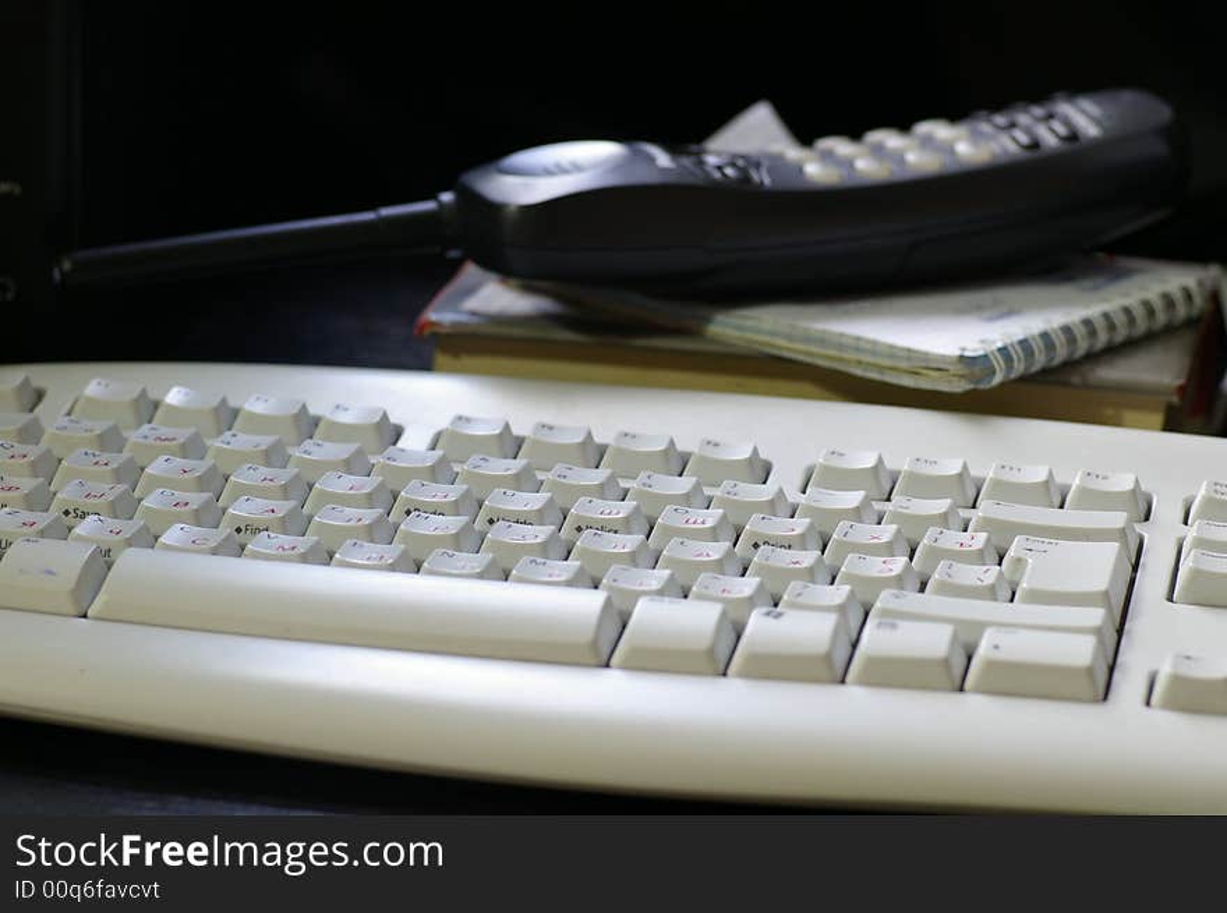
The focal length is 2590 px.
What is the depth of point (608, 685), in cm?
52.2
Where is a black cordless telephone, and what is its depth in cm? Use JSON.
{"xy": [763, 206], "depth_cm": 67.1}
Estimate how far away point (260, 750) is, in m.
0.53
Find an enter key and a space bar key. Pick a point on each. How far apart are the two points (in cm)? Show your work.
Enter key: at (1068, 573), depth: about 54.1 cm
Space bar key: at (360, 608), depth: about 53.7 cm
Offset across the image: about 14.8 cm
Depth offset = 54.1 - 53.7 = 0.4 cm
Straight-line distance = sqrt(offset across the image^2 + depth offset^2) = sqrt(14.8^2 + 0.4^2) = 14.8 cm
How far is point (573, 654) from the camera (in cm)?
52.6
